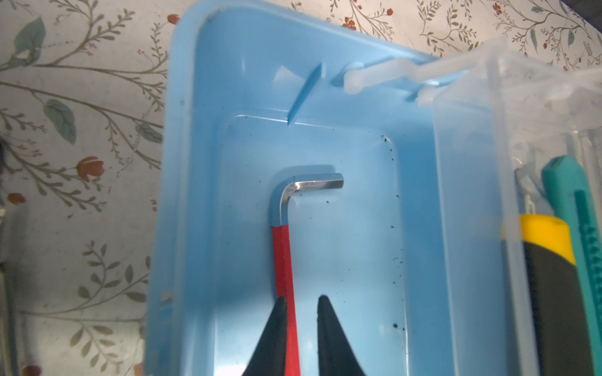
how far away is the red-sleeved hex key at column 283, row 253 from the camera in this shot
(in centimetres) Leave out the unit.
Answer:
12.9
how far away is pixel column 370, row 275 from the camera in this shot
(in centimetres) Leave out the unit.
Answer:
15.4
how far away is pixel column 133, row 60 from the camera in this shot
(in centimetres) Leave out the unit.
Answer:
12.3
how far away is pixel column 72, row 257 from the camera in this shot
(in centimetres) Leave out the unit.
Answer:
10.5
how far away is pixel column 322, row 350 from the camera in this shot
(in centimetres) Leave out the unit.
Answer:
7.7
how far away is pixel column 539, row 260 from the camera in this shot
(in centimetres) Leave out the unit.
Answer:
8.4
